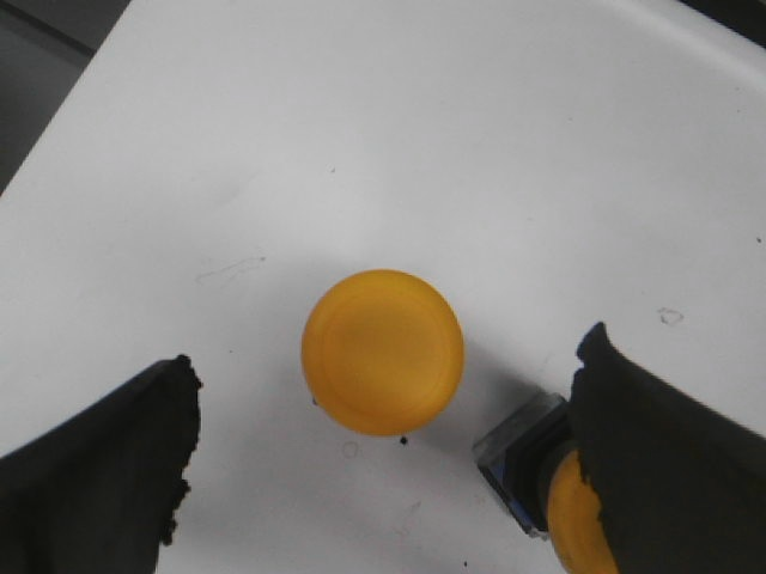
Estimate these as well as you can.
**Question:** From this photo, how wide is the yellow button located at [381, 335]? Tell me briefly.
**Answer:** The real-world width of the yellow button located at [381, 335] is close to 3.8 cm.

